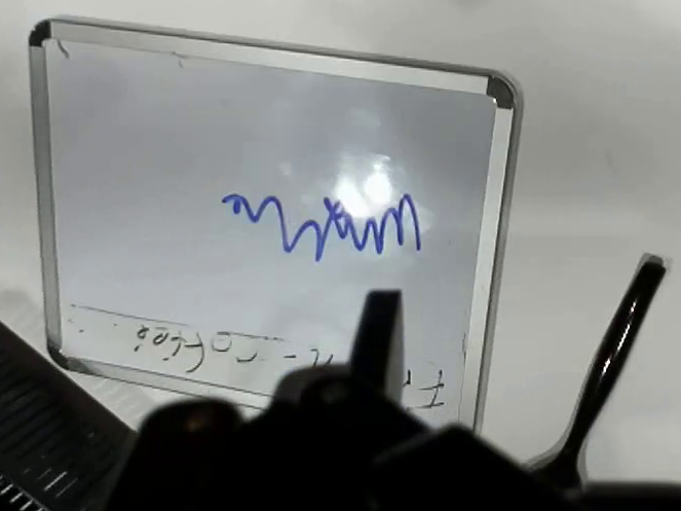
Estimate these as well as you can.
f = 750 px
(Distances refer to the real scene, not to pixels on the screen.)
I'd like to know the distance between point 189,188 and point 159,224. 4.0 cm
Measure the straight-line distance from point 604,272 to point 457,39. 18.4 cm
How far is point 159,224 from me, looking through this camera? 58.9 cm
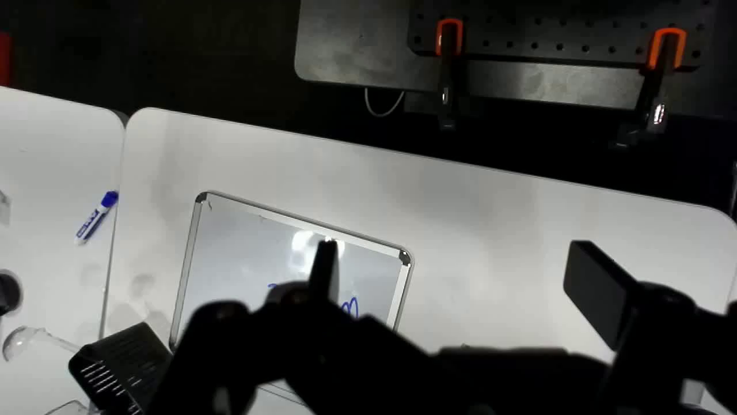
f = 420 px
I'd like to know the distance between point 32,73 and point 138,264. 169.0 cm
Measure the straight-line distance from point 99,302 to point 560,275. 72.0 cm
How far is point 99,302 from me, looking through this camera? 70.6 cm
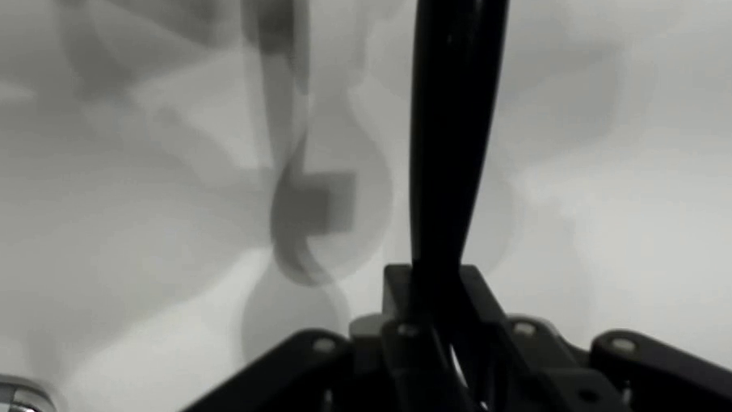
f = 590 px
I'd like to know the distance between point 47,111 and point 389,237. 14.7 cm
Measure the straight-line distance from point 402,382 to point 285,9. 15.9 cm
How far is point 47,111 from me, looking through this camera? 20.4 cm
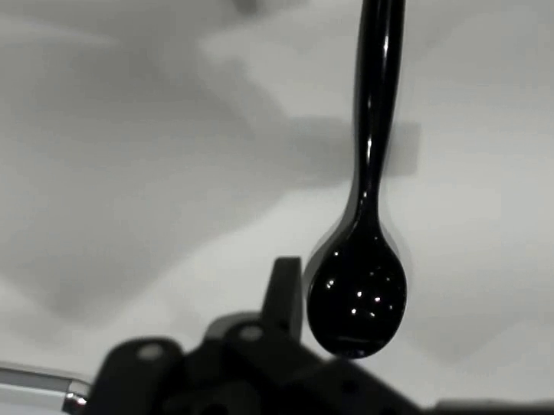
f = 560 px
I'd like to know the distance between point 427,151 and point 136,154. 13.8 cm
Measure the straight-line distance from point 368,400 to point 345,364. 1.1 cm
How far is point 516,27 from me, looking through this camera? 24.8 cm
